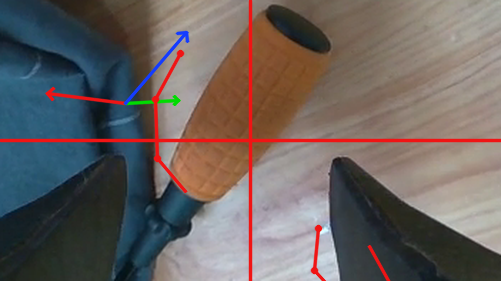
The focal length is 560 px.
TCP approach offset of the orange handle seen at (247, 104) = 2.0 cm
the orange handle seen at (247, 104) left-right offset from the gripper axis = 0.6 cm to the right
